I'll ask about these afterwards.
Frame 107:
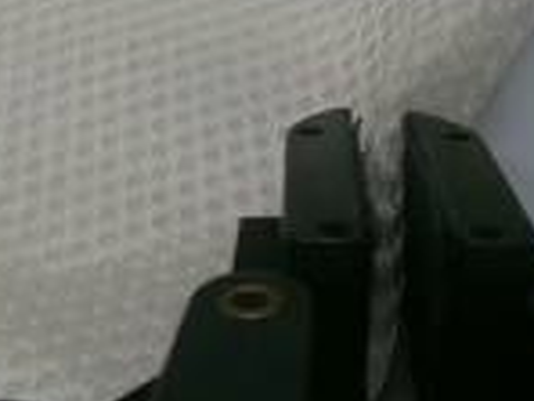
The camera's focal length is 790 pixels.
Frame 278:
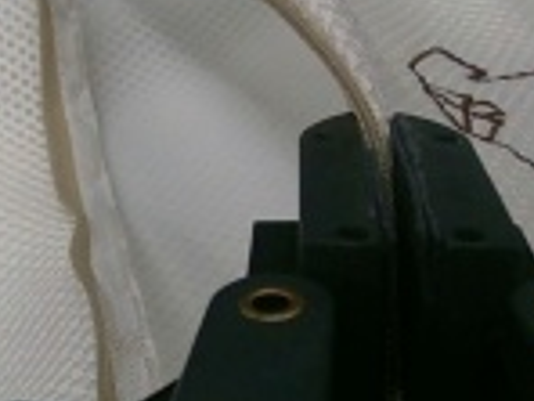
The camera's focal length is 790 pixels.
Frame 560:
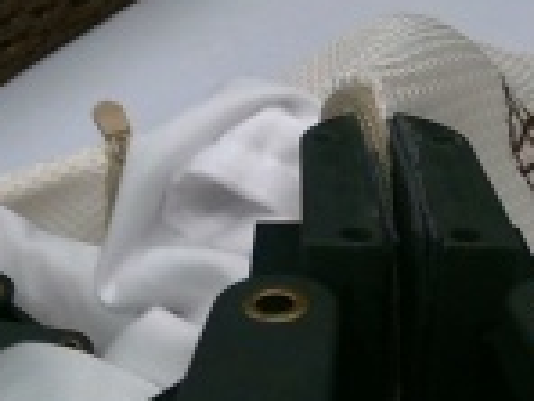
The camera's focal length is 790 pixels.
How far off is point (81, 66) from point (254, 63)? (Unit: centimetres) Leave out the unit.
9.4
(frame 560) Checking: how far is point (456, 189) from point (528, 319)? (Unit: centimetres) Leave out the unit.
2.2
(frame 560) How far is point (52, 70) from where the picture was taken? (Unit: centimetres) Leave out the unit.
42.0
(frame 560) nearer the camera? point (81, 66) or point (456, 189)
point (456, 189)
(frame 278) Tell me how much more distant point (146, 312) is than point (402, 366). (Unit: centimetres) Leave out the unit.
9.8
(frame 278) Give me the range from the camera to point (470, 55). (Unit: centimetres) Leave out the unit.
23.6
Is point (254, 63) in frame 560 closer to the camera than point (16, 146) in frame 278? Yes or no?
No
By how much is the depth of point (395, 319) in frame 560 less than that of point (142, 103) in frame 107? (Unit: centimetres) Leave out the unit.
4.8
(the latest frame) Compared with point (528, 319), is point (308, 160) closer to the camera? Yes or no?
No
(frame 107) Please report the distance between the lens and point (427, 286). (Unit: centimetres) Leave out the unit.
8.4
